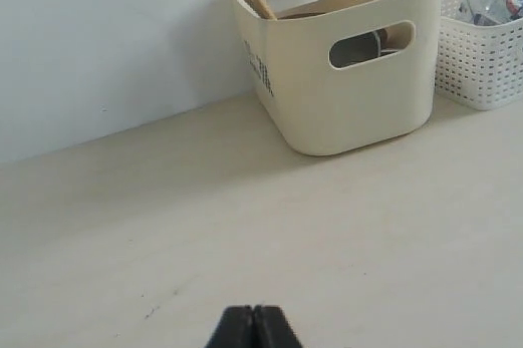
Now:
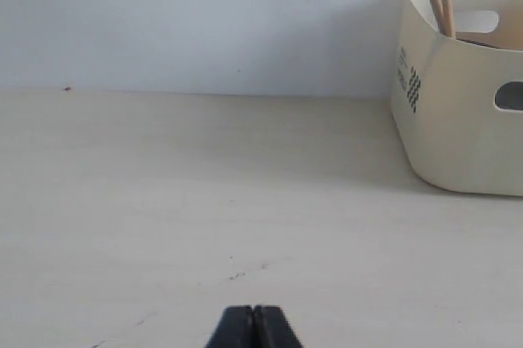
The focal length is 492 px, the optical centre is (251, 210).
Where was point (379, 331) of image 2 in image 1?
[297, 311]
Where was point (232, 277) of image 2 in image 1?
[147, 314]
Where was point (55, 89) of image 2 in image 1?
out of view
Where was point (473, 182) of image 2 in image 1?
[345, 140]
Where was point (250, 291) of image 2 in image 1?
[168, 321]
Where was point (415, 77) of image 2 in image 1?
[261, 64]
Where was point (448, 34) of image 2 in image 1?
[267, 17]
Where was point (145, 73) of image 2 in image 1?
[10, 145]
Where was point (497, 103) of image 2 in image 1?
[334, 64]
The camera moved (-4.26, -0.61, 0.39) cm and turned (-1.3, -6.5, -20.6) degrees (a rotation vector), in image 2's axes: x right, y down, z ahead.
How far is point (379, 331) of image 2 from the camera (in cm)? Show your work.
In image 1: (297, 311)
Lens distortion: small
Without the rotation = (297, 311) rotated by (1.3, 6.5, 20.6) degrees = (315, 321)
Disparity in x = 315 − 379 = -64 px
Pixels from centre = 315 − 251 = 64 px
Depth = (focal length × move right − pixels from centre × move ahead) ÷ disparity = (492 × (-4.26) − 64 × 0.39) ÷ (-64) = (-2095.92 − 24.96) ÷ (-64) = -2120.88 ÷ (-64) = 33.1 cm
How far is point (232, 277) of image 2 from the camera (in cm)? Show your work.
In image 1: (147, 314)
Lens distortion: small
Without the rotation = (147, 314) rotated by (1.3, 6.5, 20.6) degrees = (176, 268)
Disparity in x = 176 − 232 = -56 px
Pixels from centre = 176 − 251 = -75 px
Depth = (focal length × move right − pixels from centre × move ahead) ÷ disparity = (492 × (-4.26) − (-75) × 0.39) ÷ (-56) = (-2095.92 − (-29.25)) ÷ (-56) = -2066.67 ÷ (-56) = 36.9 cm
